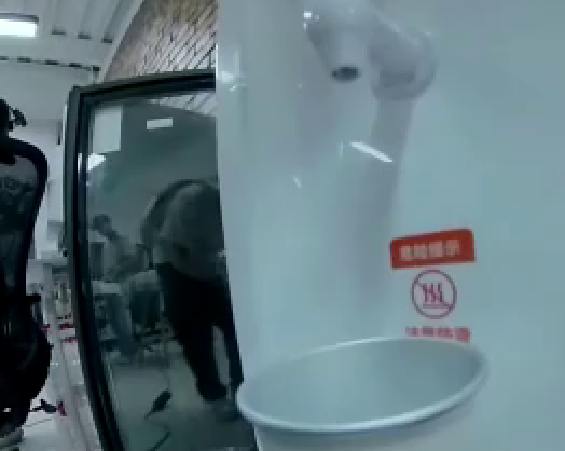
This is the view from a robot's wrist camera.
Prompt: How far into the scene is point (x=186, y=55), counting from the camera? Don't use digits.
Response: one hundred thirty centimetres

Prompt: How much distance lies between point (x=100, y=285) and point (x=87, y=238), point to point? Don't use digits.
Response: ten centimetres

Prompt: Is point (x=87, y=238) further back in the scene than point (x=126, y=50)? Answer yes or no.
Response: no

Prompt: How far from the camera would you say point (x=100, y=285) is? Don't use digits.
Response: sixty-six centimetres

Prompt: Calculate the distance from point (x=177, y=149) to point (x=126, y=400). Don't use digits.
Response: fifty-three centimetres

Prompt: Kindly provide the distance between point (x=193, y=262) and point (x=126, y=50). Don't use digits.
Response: two hundred ten centimetres

